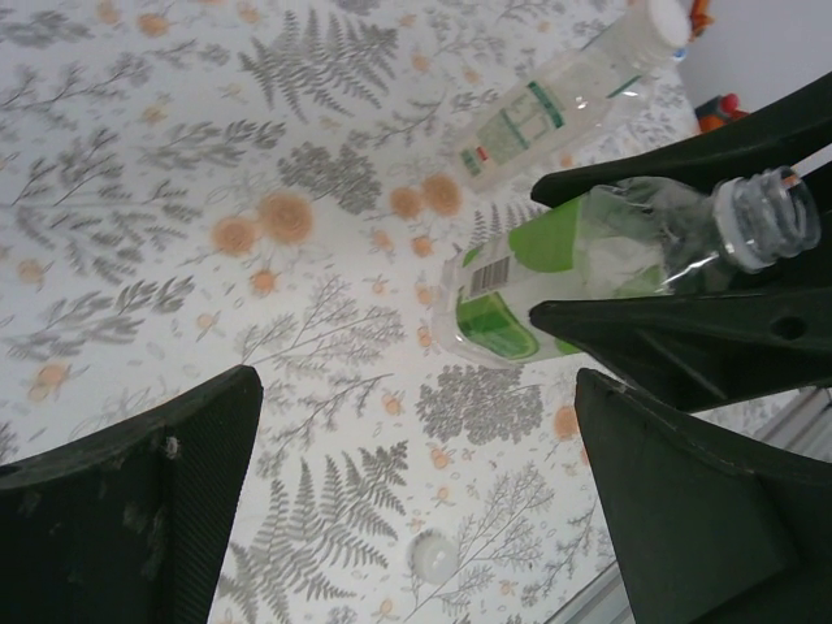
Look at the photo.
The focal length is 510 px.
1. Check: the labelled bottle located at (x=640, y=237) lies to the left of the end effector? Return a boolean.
false
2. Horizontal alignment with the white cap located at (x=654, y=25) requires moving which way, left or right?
right
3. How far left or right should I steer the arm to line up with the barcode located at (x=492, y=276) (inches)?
1.4 inches right
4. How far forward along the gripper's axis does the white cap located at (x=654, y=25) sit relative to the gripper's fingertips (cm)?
25.0 centimeters
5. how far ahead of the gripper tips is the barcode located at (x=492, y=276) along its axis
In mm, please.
80 millimeters
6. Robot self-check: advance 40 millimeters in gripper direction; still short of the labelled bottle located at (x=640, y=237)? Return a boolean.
true
